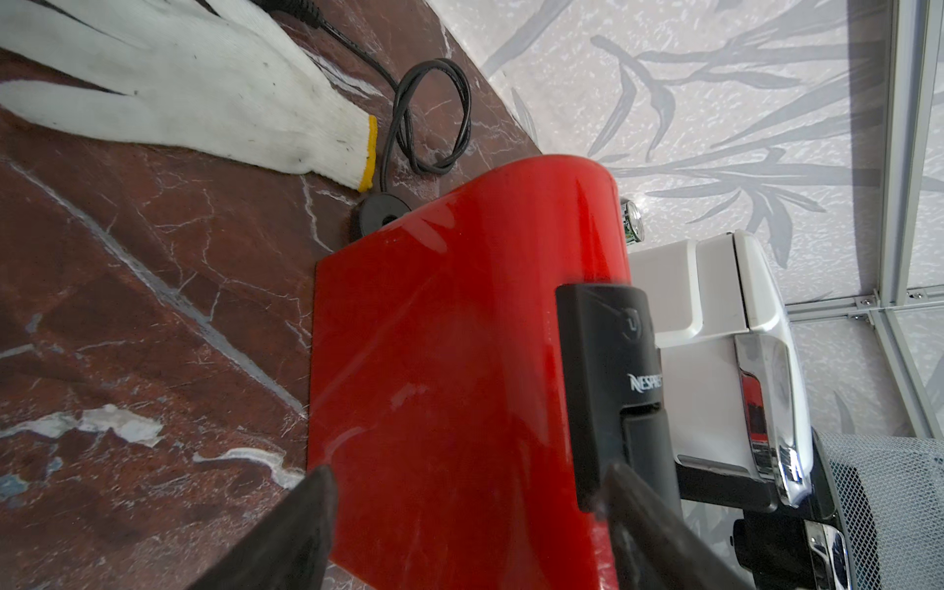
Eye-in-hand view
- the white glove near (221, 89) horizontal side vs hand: Left.
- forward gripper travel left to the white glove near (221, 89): 18.6 cm.
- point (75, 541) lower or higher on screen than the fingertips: Lower.
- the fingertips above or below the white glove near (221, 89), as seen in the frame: Below.
